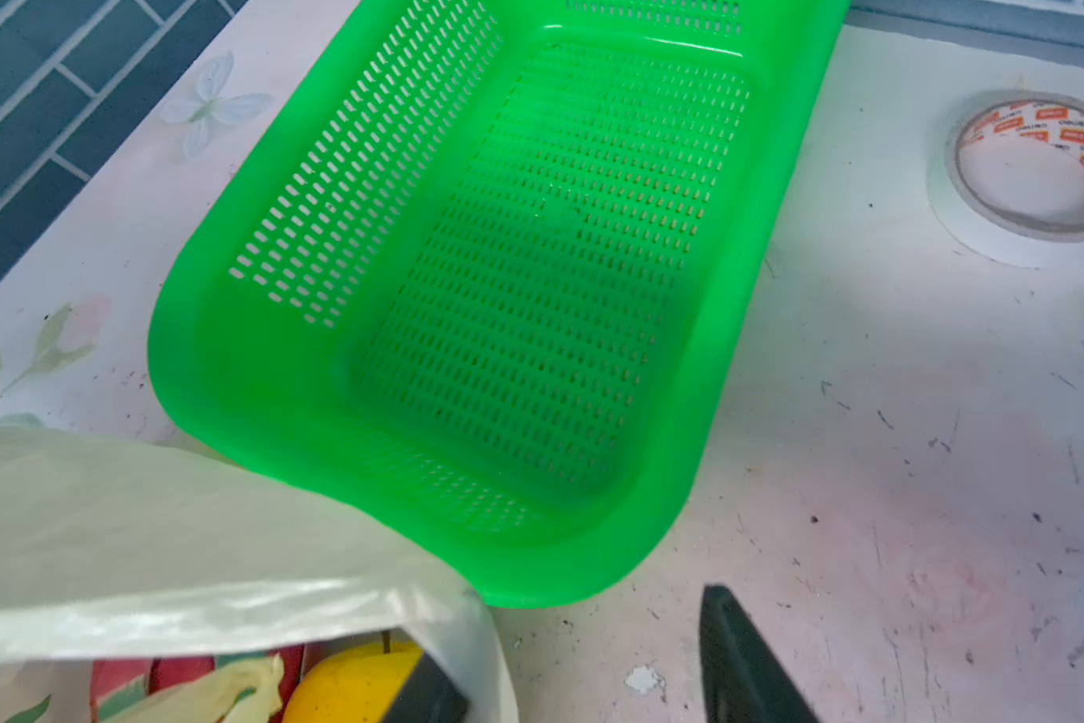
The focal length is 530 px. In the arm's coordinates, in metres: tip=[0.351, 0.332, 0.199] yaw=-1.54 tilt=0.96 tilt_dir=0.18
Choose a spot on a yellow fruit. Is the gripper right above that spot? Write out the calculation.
Yellow fruit: at (338, 705)
Where the gripper would land: (659, 612)
Error right in the image ~ -0.123 m
Error up in the image ~ -0.029 m
Image right, in the arm's axes = (cos(yaw), sin(yaw)) = (cos(-1.54), sin(-1.54)) = (0.031, -1.000)
Image up, in the arm's axes = (-sin(yaw), cos(yaw)) = (1.000, 0.031)
Move = error right * image right + error up * image up = -0.123 * (0.031, -1.000) + (-0.029) * (1.000, 0.031) = (-0.033, 0.122) m
Goal = tip + move = (0.351, 0.332) + (-0.033, 0.122) = (0.318, 0.454) m
Length of the move = sqrt((-0.033)**2 + 0.122**2) = 0.126 m
Lined up (within 0.02 m)? 0.126 >= 0.02, so no
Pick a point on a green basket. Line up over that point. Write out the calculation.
Green basket: at (454, 299)
Where the gripper would land: (659, 612)
Error right in the image ~ -0.118 m
Error up in the image ~ 0.164 m
Image right, in the arm's axes = (cos(yaw), sin(yaw)) = (cos(-1.54), sin(-1.54)) = (0.031, -1.000)
Image up, in the arm's axes = (-sin(yaw), cos(yaw)) = (1.000, 0.031)
Move = error right * image right + error up * image up = -0.118 * (0.031, -1.000) + 0.164 * (1.000, 0.031) = (0.160, 0.123) m
Goal = tip + move = (0.351, 0.332) + (0.160, 0.123) = (0.511, 0.455) m
Length of the move = sqrt(0.160**2 + 0.123**2) = 0.202 m
Lined up to begin with (within 0.02 m)? 0.202 >= 0.02, so no
